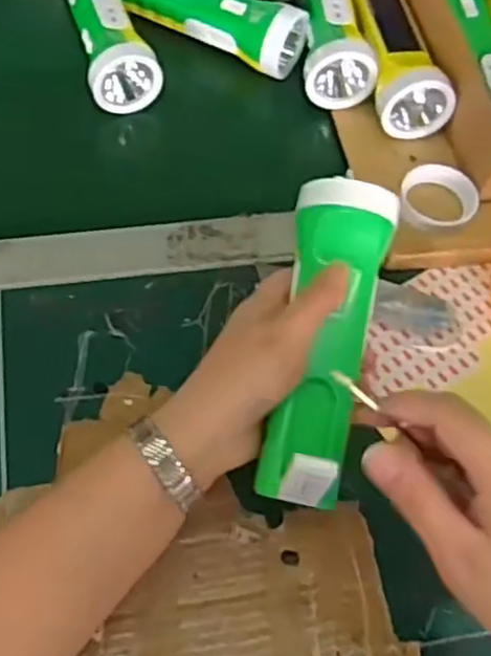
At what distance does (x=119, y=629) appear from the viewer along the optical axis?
0.397 meters

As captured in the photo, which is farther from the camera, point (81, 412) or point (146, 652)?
point (81, 412)

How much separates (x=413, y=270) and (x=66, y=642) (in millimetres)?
326

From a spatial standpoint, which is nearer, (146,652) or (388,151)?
(146,652)

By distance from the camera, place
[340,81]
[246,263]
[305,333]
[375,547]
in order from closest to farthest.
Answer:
[305,333] < [375,547] < [246,263] < [340,81]

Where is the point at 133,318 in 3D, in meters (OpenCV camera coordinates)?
(-0.074, -0.007, 0.487)

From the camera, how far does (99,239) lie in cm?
50.9

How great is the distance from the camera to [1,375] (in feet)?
1.503

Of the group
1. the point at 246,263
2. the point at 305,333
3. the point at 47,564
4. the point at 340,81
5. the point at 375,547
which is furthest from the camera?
the point at 340,81

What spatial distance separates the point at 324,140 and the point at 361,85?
68 mm

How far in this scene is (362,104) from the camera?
59.6cm

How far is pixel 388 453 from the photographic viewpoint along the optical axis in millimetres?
322

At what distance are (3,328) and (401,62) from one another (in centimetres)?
35.3

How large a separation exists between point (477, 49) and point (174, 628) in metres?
0.460

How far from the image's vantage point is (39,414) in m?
0.448

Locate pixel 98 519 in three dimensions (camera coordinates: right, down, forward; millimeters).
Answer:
(-68, 88, 339)

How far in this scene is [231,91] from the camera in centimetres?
62.6

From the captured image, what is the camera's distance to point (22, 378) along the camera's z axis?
0.458 metres

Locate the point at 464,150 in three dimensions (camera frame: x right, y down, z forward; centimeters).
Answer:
(15.9, -13.1, 56.6)

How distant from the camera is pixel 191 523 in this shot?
425 mm

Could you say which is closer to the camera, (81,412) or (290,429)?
(290,429)

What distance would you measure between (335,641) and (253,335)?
0.578 feet

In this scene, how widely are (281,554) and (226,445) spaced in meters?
0.096
